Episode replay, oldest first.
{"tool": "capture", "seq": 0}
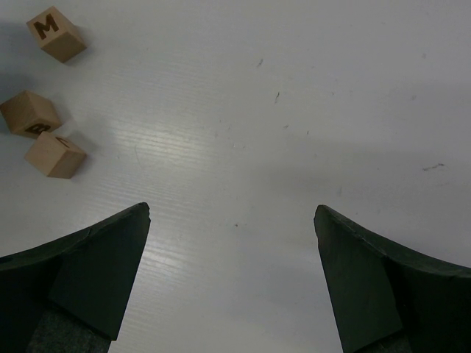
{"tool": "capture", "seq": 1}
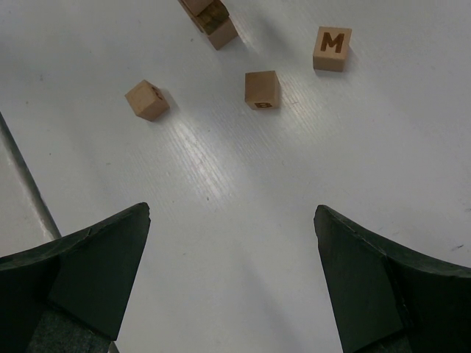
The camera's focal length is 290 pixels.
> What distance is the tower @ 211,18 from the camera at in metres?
The tower @ 211,18 sits 0.279m from the camera.
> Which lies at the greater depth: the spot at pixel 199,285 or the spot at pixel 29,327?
Between the spot at pixel 199,285 and the spot at pixel 29,327, the object deeper in the scene is the spot at pixel 199,285.
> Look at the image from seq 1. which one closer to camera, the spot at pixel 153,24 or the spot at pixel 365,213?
Of the spot at pixel 365,213 and the spot at pixel 153,24, the one nearer the lens is the spot at pixel 365,213.
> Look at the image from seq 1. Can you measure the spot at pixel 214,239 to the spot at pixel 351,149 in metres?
The real-world distance between the spot at pixel 214,239 and the spot at pixel 351,149 is approximately 0.169m.
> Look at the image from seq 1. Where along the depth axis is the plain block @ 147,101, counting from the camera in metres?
From where the picture was taken, the plain block @ 147,101 is about 0.309m away.
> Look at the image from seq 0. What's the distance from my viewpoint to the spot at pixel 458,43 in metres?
The camera depth at the spot at pixel 458,43 is 0.253m.
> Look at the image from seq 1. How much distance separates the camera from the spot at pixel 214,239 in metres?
The photo places the spot at pixel 214,239 at a depth of 0.313m.
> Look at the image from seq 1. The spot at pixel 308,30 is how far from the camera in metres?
Seen from the camera, the spot at pixel 308,30 lies at a depth of 0.298m.
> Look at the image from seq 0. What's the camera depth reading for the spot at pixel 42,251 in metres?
Looking through the camera, the spot at pixel 42,251 is about 0.085m away.
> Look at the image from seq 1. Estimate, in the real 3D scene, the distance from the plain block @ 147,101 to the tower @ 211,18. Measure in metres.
The vector from the plain block @ 147,101 to the tower @ 211,18 has a length of 0.106m.
